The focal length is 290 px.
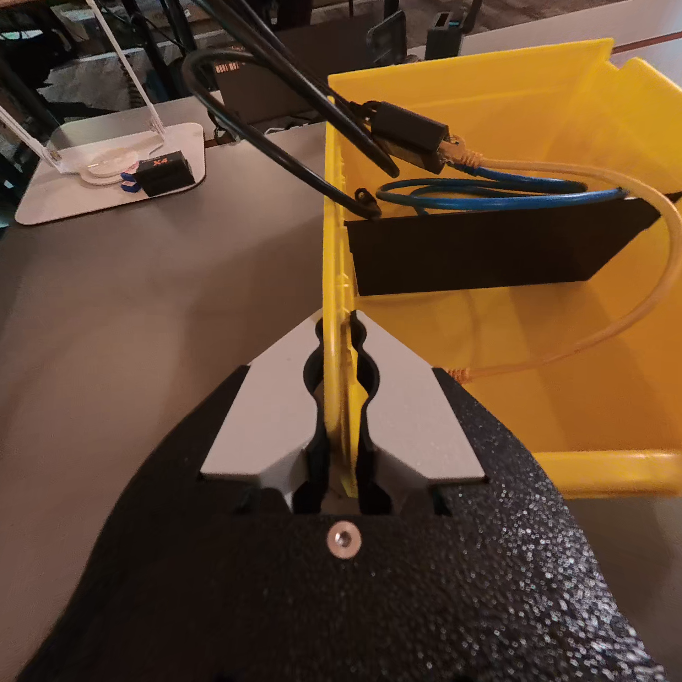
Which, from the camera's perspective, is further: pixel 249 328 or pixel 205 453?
pixel 249 328

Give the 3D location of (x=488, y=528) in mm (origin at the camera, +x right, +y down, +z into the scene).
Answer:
(28, 36, 55)

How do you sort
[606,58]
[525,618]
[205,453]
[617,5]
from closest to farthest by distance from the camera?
[525,618] → [205,453] → [606,58] → [617,5]

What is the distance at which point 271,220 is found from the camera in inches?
12.04

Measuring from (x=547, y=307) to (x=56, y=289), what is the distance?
44.4cm

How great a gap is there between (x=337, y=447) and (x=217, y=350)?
166 mm

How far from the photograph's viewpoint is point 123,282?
27.9 centimetres

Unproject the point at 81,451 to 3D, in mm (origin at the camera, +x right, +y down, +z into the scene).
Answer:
(-182, 78, 201)

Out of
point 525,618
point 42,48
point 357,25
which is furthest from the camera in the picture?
point 42,48

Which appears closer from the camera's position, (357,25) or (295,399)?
(295,399)

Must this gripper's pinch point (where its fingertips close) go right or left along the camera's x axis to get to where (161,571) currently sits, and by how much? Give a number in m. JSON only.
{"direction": "left", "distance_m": 0.029}

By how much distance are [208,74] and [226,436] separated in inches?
34.86

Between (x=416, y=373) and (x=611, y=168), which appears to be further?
(x=611, y=168)

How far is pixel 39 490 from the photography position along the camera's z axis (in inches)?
7.51

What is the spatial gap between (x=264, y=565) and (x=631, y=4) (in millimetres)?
943

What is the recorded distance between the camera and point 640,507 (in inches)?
6.30

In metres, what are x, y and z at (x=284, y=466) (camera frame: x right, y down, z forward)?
(-0.013, 0.029, 0.066)

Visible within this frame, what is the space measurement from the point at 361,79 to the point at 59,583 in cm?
39.4

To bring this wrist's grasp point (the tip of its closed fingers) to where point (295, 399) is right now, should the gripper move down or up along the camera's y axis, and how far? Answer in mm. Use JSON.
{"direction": "down", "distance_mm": 32}

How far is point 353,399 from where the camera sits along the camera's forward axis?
138mm

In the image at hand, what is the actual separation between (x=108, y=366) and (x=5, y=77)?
20.72 inches

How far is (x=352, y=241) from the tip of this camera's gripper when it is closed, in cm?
6.0

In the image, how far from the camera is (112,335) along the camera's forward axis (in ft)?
0.816

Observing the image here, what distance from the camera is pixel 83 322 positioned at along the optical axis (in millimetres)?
259

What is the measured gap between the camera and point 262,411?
0.079 meters

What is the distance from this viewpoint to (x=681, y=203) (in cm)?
16.2

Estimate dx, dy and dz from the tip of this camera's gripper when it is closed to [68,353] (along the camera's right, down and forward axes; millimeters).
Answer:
(-231, 26, 91)
